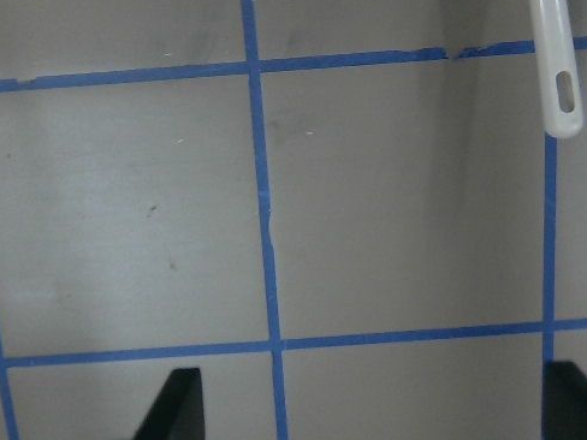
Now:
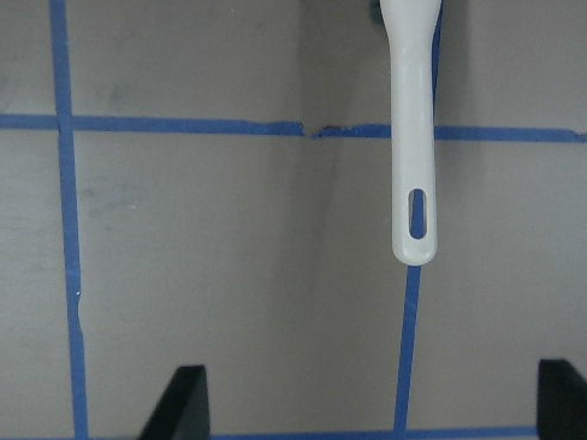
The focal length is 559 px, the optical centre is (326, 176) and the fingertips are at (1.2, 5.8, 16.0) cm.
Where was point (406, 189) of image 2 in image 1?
[553, 72]
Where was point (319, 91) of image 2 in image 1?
[457, 19]
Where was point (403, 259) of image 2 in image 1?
[556, 132]
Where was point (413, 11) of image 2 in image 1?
out of view
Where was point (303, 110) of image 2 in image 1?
[445, 36]
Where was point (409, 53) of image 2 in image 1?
out of view
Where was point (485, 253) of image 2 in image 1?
out of view
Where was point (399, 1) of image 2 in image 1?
out of view
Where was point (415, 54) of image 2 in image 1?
out of view
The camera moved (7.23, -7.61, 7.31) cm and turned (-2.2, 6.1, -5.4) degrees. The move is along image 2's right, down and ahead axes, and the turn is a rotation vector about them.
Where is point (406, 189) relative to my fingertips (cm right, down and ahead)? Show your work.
Same point in image 1: (553, 72)
Lens distortion: small
Corrected for the turn = (553, 72) rotated by (2.2, -6.1, 5.4) degrees = (497, 72)
Disparity in y = 72 - 189 = -117 px
Pixels from centre = 72 - 176 = -104 px
Depth = (focal length × move down - pixels from centre × move ahead) / disparity = (559 × (-7.61) - (-104) × 7.31) / (-117) = (-4253.99 - (-760.24)) / (-117) = -3493.75 / (-117) = 29.9 cm
Right of the camera = (x - centre x) × depth / focal length = (406 - 326) × 29.9 / 559 = 4.3 cm
Down from the camera = (y - centre y) × depth / focal length = (189 - 176) × 29.9 / 559 = 0.7 cm
Offset = (right, down, depth) - fingertips = (4.3, 0.7, 29.9) - (1.2, 5.8, 16.0) = (3.1, -5.1, 13.9) cm
If I closed now, would that point be between the fingertips? no
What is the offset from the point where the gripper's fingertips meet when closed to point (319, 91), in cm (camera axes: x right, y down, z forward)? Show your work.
Same point in image 1: (457, 19)
Lens distortion: small
Corrected for the turn = (457, 19) rotated by (2.2, -6.1, 5.4) degrees = (412, 9)
Disparity in x = 412 - 319 = 93 px
Pixels from centre = 412 - 326 = 86 px
Depth = (focal length × move right - pixels from centre × move ahead) / disparity = (559 × 7.23 - 86 × 7.31) / 93 = (4041.57 - 628.66) / 93 = 3412.91 / 93 = 36.7 cm
Right of the camera = (x - centre x) × depth / focal length = (319 - 326) × 36.7 / 559 = -0.5 cm
Down from the camera = (y - centre y) × depth / focal length = (91 - 176) × 36.7 / 559 = -5.6 cm
Offset = (right, down, depth) - fingertips = (-0.5, -5.6, 36.7) - (1.2, 5.8, 16.0) = (-1.7, -11.4, 20.7) cm
If I closed now, would that point be between the fingertips? no
